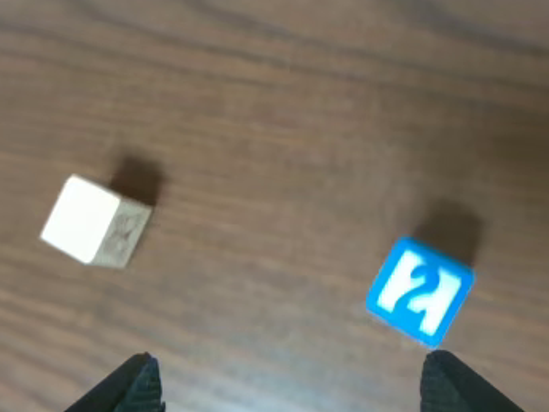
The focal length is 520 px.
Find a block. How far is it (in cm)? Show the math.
Location: (96, 221)
Edges: (54, 205), (136, 244)
Apparent span = √((136 − 54)² + (244 − 205)²) = 91 px
Actual span ≈ 3.9 cm
Distance from the camera = focal length × actual span / apparent span = 520 × 3.9 / 91 = 22.3 cm
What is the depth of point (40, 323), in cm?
25.3
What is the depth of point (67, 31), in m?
0.28
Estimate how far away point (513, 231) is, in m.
0.20
